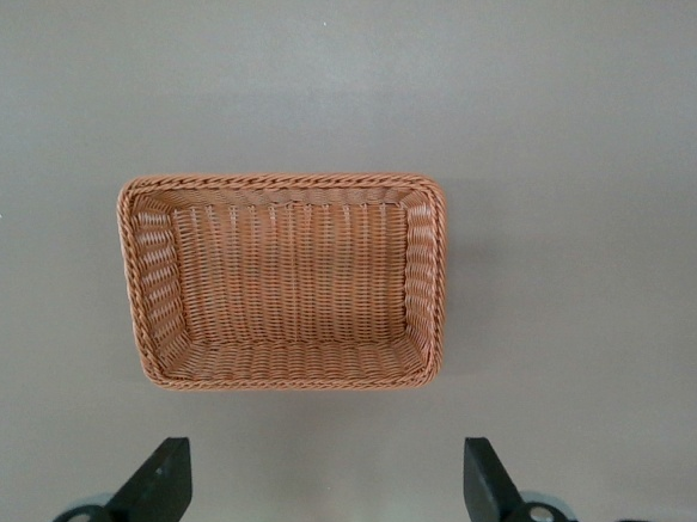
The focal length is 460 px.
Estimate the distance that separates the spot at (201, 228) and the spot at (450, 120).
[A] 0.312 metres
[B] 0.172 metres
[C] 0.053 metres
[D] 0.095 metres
[A] 0.312 metres
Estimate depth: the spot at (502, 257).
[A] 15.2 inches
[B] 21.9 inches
[B] 21.9 inches
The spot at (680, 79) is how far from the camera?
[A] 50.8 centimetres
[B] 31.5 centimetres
[A] 50.8 centimetres
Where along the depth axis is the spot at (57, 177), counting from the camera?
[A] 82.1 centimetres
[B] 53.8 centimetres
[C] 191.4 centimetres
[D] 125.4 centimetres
[B] 53.8 centimetres
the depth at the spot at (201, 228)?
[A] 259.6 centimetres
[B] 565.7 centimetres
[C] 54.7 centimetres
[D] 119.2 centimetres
[C] 54.7 centimetres
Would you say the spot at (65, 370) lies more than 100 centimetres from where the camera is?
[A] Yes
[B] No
[B] No
